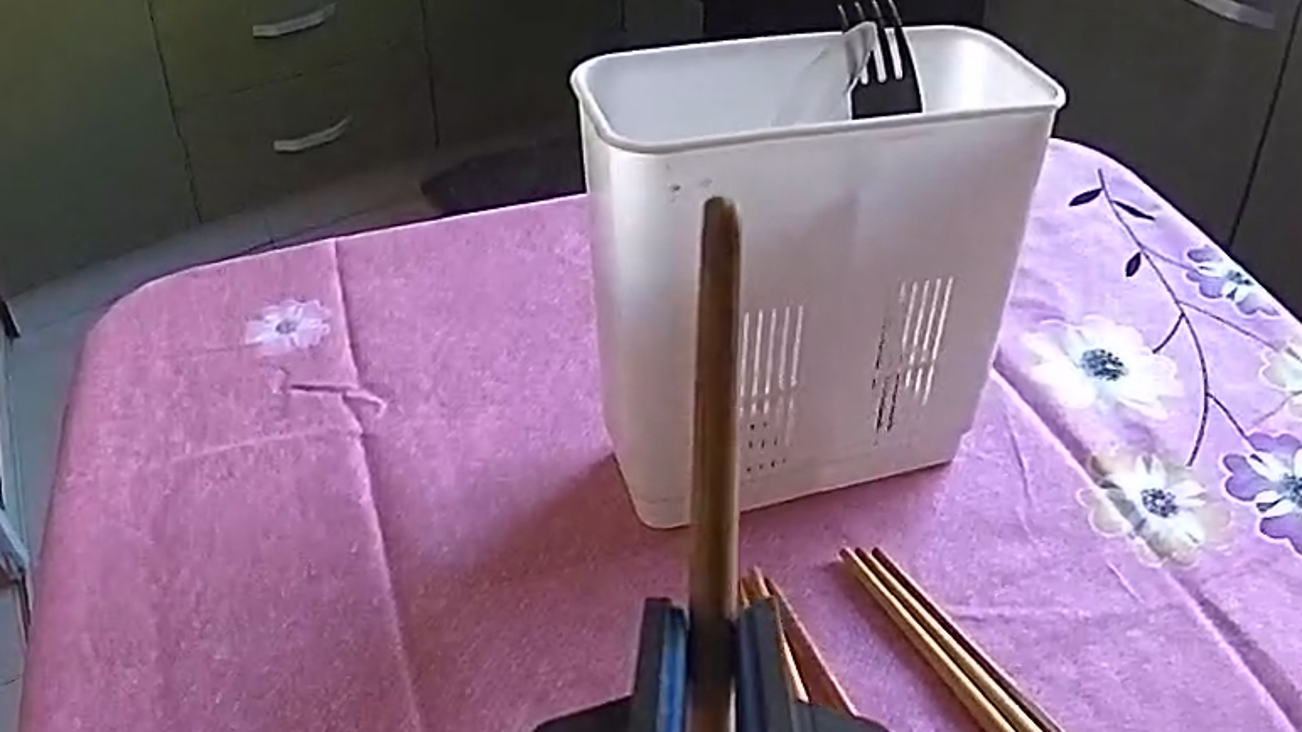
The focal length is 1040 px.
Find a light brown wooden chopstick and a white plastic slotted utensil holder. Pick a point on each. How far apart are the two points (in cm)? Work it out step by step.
Light brown wooden chopstick: pixel (714, 456), depth ≈ 13.1 cm
White plastic slotted utensil holder: pixel (815, 287), depth ≈ 31.1 cm
Offset in the image plane ≈ 4.9 cm
Depth offset = 31.1 - 13.1 = 18.0 cm
Straight-line distance = sqrt(offset in the image plane^2 + depth offset^2) = sqrt(4.9^2 + 18.0^2) = 18.7 cm
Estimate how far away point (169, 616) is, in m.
0.329
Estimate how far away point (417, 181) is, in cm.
190.4
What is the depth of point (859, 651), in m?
0.330
